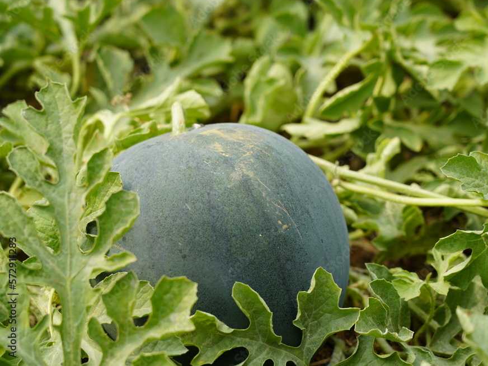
**Does the dark green watermelon at 234,217 sit beyond the 0.4 m mark from the camera? Yes or no?**
Yes.

**how far behind the surface at 278,255, depth-wise, is the curved vine stem at 403,188?**
0.133 m.

**Is it the surface at 135,176 or the green leaf at 320,128 that's farther from the camera?**
The green leaf at 320,128.

**please estimate depth for the surface at 442,134**
0.978 m.

**distance from camera to the surface at 22,166?**
0.643 m.

**how far the green leaf at 320,128 from the curved vine stem at 403,188**
0.161 m.

